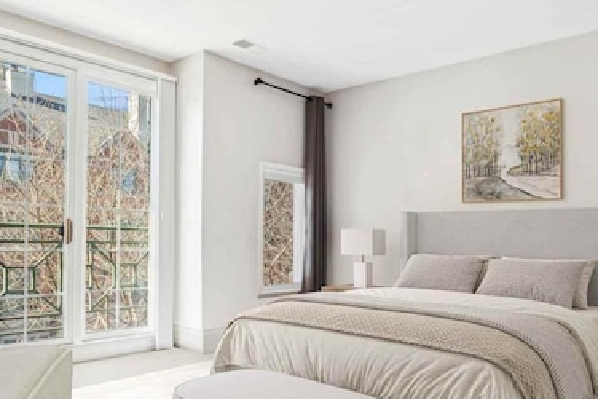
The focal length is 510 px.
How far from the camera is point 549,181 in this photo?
4011mm

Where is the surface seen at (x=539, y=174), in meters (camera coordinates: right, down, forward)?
(2.01, -0.21, 4.07)

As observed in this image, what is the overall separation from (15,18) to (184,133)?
4.89 ft

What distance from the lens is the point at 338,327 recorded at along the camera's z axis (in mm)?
2554

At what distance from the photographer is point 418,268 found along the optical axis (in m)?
4.11

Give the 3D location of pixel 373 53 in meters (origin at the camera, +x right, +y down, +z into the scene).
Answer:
(0.68, -1.28, 4.62)

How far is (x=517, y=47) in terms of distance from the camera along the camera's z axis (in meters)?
4.27

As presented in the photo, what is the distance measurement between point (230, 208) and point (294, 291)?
1255mm

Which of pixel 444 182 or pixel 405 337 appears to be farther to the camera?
pixel 444 182

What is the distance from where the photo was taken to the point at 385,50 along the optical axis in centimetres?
452

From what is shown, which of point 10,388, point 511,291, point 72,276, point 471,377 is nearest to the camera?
point 10,388

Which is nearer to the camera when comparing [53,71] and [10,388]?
[10,388]

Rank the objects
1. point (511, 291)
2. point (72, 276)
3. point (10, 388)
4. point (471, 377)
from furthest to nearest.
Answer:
1. point (72, 276)
2. point (511, 291)
3. point (471, 377)
4. point (10, 388)

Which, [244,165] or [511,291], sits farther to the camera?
[244,165]

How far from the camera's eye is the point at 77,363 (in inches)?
171

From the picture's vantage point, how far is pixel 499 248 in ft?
13.3

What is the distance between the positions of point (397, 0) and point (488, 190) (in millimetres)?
1771

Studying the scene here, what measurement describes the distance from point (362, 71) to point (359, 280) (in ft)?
6.72

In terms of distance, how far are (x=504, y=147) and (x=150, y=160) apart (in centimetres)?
324

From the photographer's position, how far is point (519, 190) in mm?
4177

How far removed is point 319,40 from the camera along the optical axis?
14.5 ft

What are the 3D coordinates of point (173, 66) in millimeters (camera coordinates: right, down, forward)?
(-1177, -1252, 5192)

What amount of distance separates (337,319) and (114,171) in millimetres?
2929
